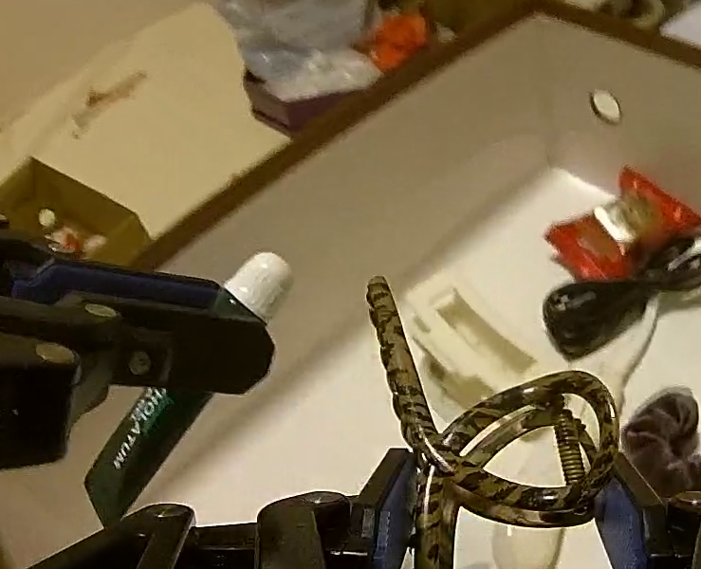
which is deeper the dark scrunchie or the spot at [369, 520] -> Of the dark scrunchie and the spot at [369, 520], the camera is farther from the dark scrunchie.
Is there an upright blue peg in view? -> no
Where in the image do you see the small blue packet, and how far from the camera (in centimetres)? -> I can't find the small blue packet in this picture.
